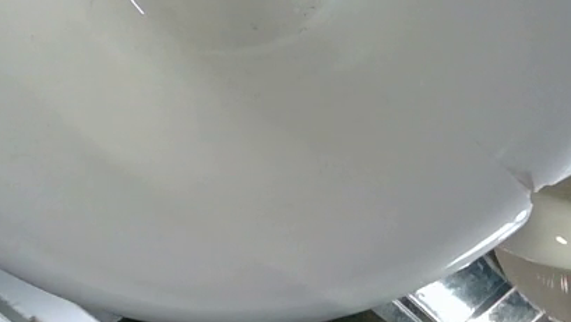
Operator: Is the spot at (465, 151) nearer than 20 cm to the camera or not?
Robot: yes
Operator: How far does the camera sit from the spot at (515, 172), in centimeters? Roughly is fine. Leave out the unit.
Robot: 9
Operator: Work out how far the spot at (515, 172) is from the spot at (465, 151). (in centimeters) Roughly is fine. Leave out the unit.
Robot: 1
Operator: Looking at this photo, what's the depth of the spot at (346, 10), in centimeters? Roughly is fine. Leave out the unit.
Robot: 12
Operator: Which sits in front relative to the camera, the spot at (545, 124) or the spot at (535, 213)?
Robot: spot at (545, 124)
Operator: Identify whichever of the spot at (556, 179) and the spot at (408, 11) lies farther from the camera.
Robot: spot at (408, 11)
